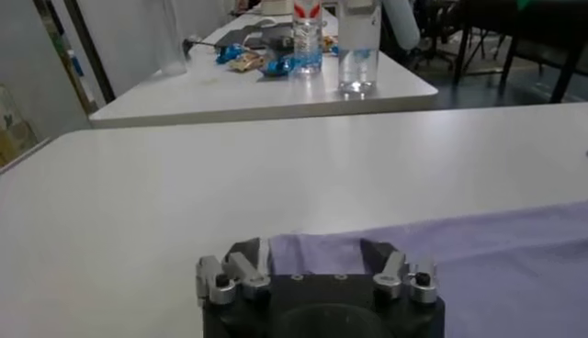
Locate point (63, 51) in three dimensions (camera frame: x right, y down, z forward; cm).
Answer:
(-38.1, -20.1, 49.6)

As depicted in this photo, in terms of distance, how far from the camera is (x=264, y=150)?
0.365m

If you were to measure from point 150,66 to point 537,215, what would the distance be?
245.0 cm

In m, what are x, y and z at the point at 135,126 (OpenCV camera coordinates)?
(-0.263, -0.078, 0.498)

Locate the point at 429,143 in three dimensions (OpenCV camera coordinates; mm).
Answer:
(157, -35, 351)

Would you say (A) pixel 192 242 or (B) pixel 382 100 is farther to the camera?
(B) pixel 382 100

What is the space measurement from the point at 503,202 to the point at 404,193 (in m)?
0.081

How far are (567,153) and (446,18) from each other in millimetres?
3296

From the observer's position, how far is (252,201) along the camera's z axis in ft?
0.923

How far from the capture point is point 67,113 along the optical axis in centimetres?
60.0

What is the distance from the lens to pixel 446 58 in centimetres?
341.8

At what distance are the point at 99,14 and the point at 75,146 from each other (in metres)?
1.716

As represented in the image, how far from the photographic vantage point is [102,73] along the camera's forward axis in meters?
1.646

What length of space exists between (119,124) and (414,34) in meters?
1.943

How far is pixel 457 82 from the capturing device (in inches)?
114.11

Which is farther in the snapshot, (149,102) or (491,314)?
(149,102)

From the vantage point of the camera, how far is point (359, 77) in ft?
1.665

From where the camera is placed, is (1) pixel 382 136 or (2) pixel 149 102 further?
(2) pixel 149 102

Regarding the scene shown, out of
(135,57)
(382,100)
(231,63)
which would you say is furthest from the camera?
(135,57)

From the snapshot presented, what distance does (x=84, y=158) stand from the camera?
1.231 ft

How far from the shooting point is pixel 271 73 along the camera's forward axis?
64.5 centimetres

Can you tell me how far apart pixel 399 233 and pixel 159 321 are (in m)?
0.178

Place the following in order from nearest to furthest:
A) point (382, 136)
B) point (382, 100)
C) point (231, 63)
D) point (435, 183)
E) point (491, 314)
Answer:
point (491, 314), point (435, 183), point (382, 136), point (382, 100), point (231, 63)
